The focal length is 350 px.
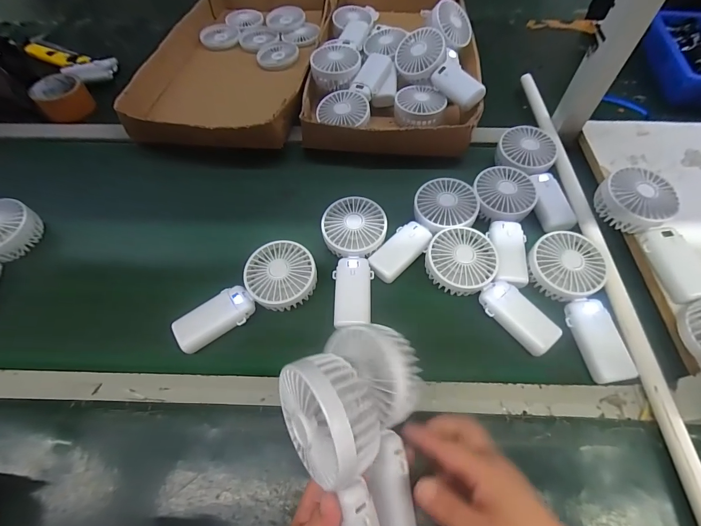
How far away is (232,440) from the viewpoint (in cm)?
35.6

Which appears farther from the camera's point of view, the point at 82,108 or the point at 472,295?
the point at 82,108

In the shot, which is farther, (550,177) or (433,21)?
(433,21)

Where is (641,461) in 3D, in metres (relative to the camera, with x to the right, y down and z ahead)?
(0.287, 0.195, 0.342)

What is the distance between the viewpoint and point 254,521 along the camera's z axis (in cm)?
32.3

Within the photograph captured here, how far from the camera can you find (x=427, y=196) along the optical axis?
490 millimetres

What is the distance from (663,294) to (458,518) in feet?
1.22

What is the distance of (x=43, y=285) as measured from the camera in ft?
1.82

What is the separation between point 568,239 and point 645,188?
113 mm

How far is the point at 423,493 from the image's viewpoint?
251 mm

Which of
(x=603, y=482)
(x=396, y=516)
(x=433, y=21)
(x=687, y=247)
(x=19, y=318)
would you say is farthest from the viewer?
(x=433, y=21)

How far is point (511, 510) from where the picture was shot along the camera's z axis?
9.39 inches

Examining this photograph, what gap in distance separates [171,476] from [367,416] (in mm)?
236

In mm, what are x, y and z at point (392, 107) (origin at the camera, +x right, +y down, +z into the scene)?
(74, -272, 605)

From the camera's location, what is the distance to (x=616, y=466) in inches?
13.28

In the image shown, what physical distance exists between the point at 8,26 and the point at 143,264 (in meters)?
0.66

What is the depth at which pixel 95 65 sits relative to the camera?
2.226 ft

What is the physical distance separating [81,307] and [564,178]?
86.9 cm

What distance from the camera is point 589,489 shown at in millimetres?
330

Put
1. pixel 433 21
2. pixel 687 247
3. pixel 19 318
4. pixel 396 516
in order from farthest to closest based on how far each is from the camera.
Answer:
1. pixel 433 21
2. pixel 19 318
3. pixel 687 247
4. pixel 396 516

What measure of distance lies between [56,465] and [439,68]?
0.73 m

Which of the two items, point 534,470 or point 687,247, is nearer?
point 534,470

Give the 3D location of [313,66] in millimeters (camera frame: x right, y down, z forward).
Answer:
(-64, -338, 595)
